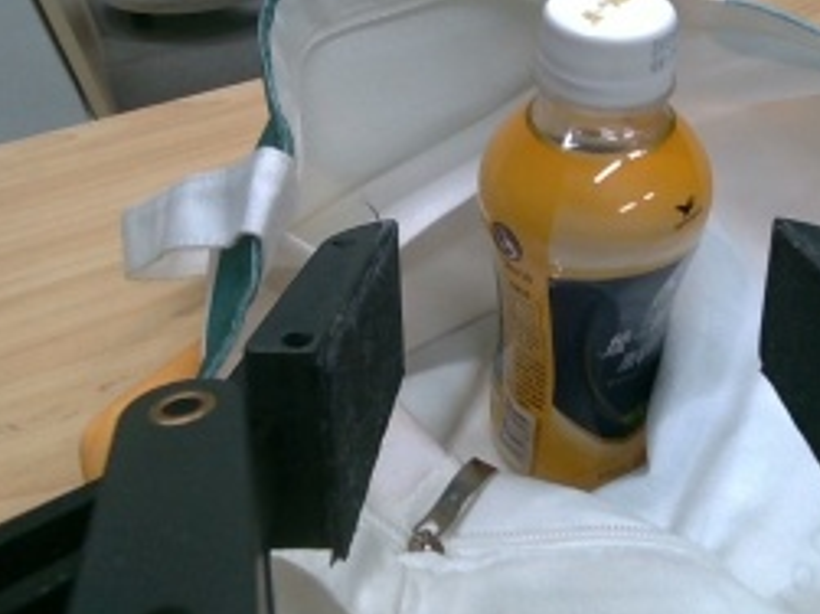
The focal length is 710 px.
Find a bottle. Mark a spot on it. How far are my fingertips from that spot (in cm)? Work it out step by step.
Where the fingertips would meet: pixel (573, 244), depth ≈ 11.2 cm
Bottle: pixel (596, 246), depth ≈ 16.6 cm
Ahead = object depth − fingertip depth = 16.6 − 11.2 = 5.4 cm
Right of the fingertips ≈ 1.0 cm
Down from the fingertips ≈ 0.1 cm
Straight-line distance = √(ahead² + right² + down²) = √(5.4² + 1.0² + 0.1²) = 5.5 cm
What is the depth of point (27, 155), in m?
0.395
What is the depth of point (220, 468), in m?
0.057
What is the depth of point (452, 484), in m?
0.195
